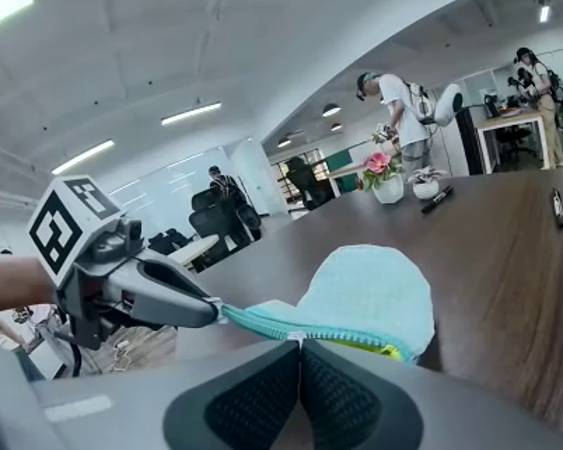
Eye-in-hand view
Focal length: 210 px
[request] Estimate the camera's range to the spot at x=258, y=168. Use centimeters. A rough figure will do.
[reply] 539 centimeters.
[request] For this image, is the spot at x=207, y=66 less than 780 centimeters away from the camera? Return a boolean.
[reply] True
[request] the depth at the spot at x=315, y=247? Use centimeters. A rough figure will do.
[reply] About 49 centimeters.
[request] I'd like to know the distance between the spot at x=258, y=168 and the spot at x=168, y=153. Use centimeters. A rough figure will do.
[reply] It's about 218 centimeters.
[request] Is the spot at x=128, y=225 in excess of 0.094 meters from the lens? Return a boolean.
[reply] True
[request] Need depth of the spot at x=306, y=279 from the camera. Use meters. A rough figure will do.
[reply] The spot at x=306, y=279 sits about 0.36 meters away.
